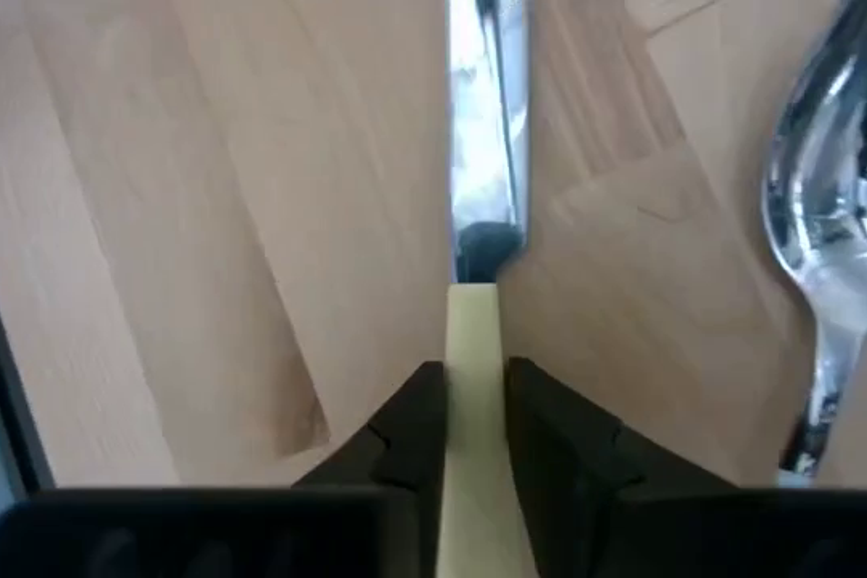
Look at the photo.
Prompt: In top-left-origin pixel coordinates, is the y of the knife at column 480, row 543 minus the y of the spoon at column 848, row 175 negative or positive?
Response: positive

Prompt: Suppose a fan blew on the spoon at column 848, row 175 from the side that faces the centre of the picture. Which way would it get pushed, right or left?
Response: right

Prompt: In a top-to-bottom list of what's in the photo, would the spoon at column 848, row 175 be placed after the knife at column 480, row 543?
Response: no

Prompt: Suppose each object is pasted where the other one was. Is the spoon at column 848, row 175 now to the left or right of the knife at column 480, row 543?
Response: left

